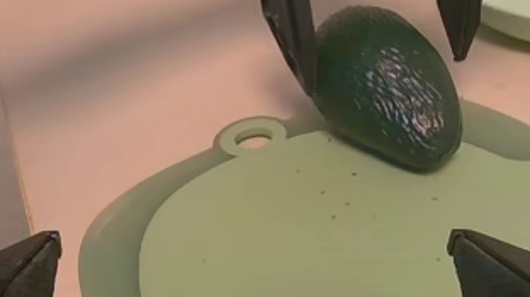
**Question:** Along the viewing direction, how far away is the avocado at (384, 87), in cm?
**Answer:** Looks like 30.3 cm.

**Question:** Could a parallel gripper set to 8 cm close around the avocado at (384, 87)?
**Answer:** Yep

